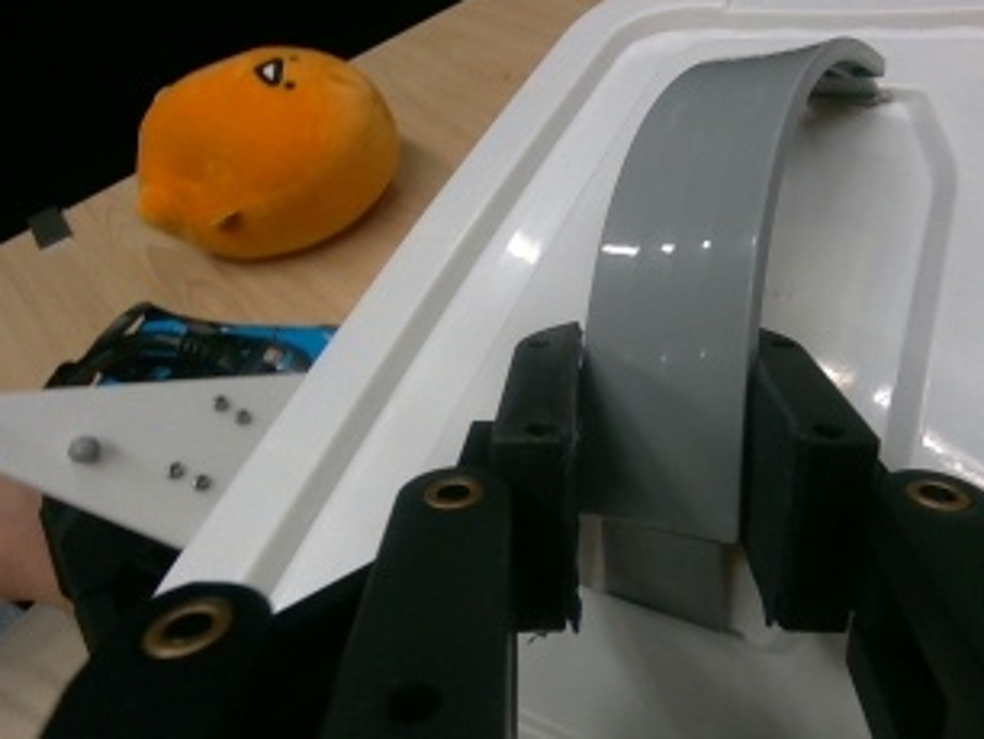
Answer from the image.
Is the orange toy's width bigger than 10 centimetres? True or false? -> True.
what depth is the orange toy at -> 36.6 centimetres.
